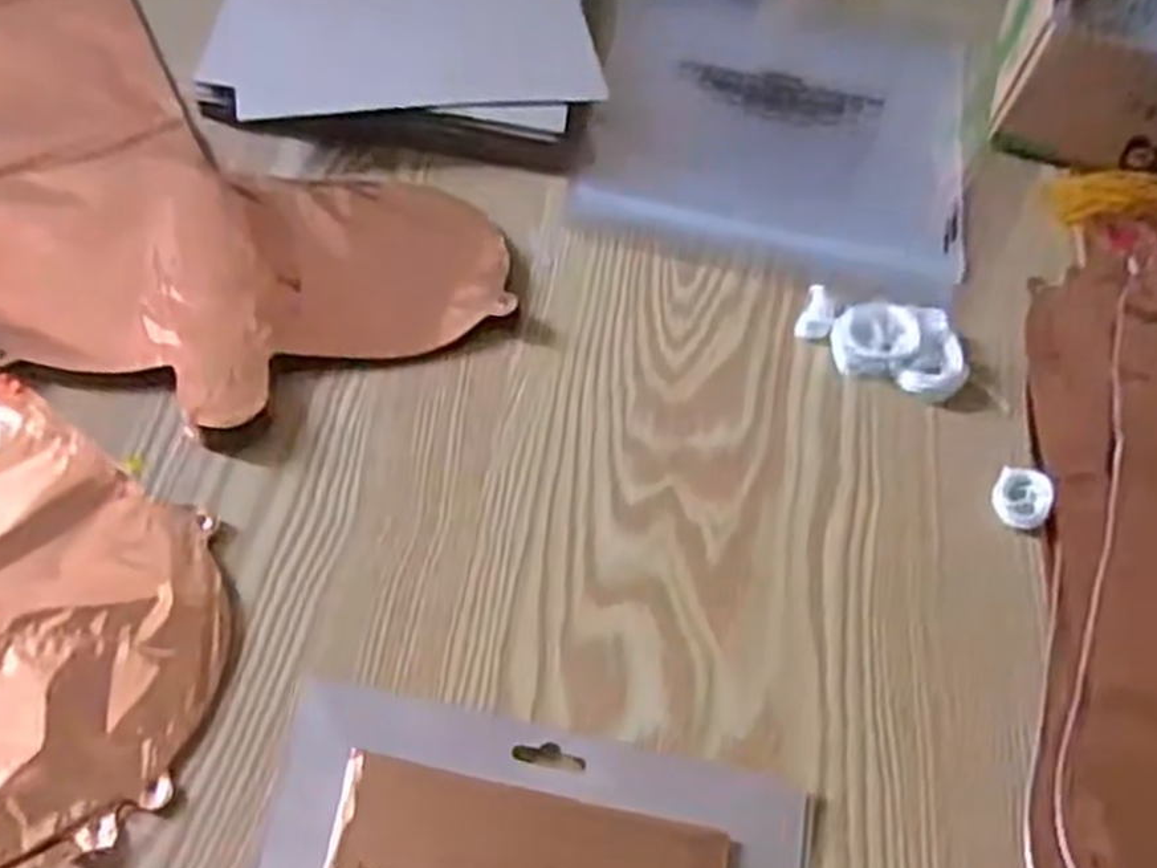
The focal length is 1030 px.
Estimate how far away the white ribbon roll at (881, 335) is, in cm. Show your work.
Opposite edges: (829, 339), (923, 339)
Actual span ≈ 4.5 cm
Apparent span = 923 − 829 = 94 px
Depth = focal length × actual span / apparent span = 1030 × 4.5 / 94 = 49.3 cm
